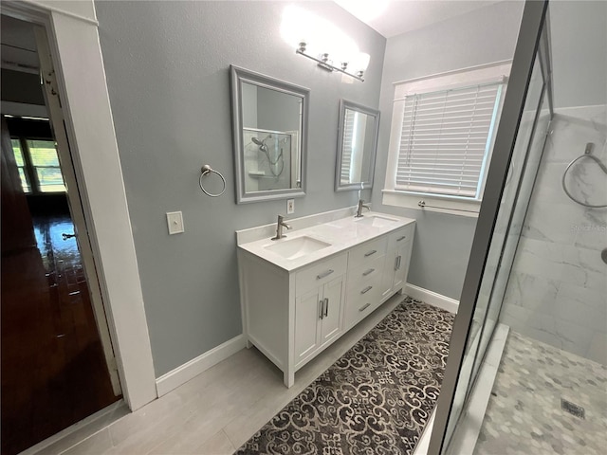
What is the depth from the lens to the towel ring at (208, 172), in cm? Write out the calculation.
Opposite edges: (209, 165), (209, 197)
Actual span across the line of sight ≈ 18.0 cm
Span in pixels = 197 - 165 = 32 px
Focal length ≈ 240 px
Depth = focal length * actual span / span in pixels = 240 * 18.0 / 32 = 135.0 cm
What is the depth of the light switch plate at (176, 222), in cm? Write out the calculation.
Opposite edges: (173, 211), (176, 234)
Actual span across the line of sight ≈ 12.4 cm
Span in pixels = sqrt((176 - 173)^2 + (234 - 211)^2) = 23 px
Depth = focal length * actual span / span in pixels = 240 * 12.4 / 23 = 129.4 cm
